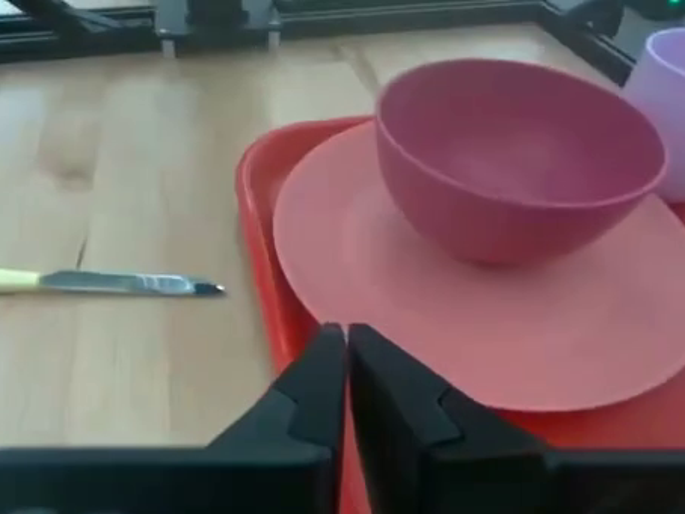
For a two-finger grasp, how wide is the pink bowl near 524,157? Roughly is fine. Approximately 14 cm.
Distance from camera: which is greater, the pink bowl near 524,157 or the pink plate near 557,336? The pink bowl.
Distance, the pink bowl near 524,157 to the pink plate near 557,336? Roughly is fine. Approximately 12 cm.
